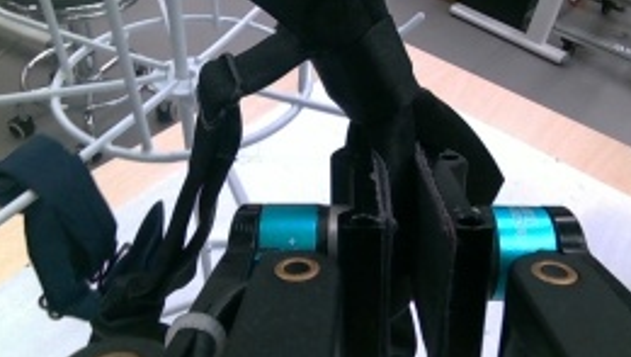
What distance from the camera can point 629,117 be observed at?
167.6 centimetres

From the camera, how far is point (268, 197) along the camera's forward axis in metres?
0.446

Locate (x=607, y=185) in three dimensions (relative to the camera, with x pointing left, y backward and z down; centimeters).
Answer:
(-28.2, -49.2, 0.7)

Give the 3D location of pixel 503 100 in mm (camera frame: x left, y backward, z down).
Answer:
(-223, -610, -92)

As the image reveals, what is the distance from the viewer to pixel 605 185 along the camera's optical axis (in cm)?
49.2

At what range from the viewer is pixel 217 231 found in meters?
0.413

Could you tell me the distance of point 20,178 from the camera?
161 mm

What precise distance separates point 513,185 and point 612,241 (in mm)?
95

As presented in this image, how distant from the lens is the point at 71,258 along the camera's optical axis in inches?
6.99

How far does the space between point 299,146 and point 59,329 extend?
0.801 feet

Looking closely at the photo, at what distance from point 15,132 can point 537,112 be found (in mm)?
1295

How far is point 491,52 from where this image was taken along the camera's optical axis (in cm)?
190.4

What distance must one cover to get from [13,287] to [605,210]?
48.2 centimetres

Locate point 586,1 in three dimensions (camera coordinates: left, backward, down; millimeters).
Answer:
(-1225, -2289, -802)

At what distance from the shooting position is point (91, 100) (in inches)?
54.29

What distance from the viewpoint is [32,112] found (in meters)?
1.434

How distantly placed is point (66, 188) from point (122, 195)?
30.2 cm

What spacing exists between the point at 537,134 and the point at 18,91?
4.828ft
